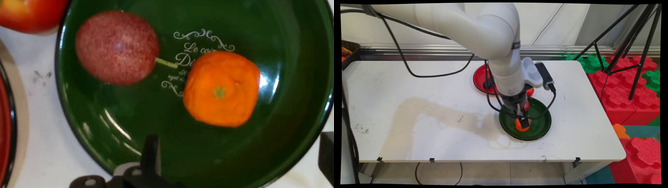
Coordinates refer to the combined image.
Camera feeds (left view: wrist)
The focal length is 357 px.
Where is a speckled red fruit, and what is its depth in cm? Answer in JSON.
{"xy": [117, 47], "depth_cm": 26.7}
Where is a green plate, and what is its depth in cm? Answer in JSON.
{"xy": [290, 17], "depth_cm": 30.1}
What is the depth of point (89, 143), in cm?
30.2
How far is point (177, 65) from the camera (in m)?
0.317
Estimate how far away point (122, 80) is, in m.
0.281
